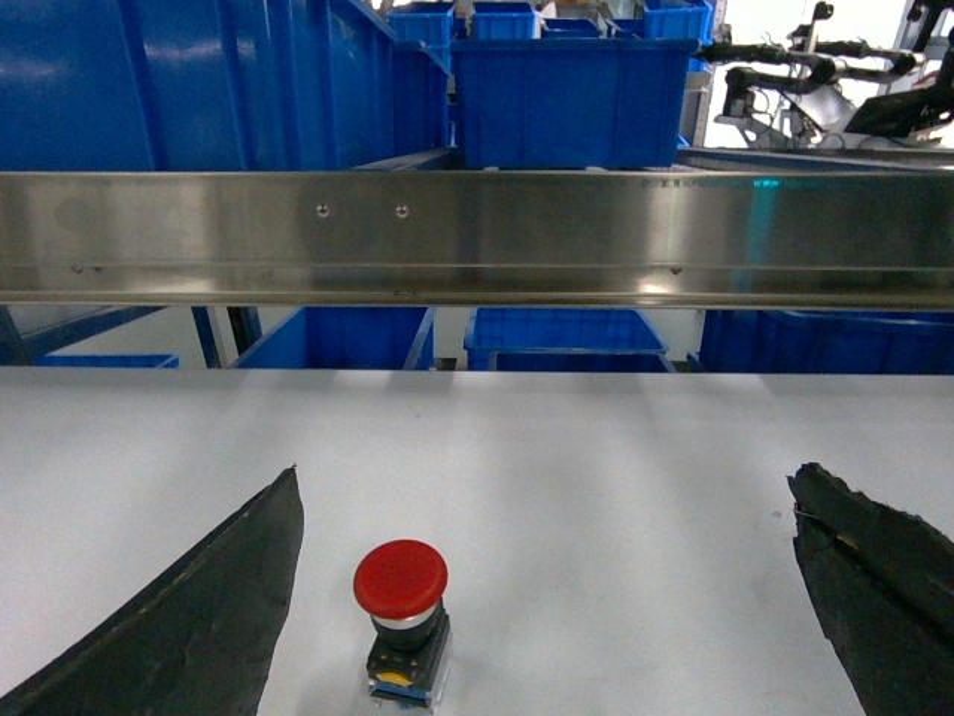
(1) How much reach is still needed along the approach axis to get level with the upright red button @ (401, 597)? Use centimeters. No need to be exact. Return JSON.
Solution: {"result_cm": 8}
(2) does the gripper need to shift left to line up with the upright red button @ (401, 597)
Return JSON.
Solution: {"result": true}
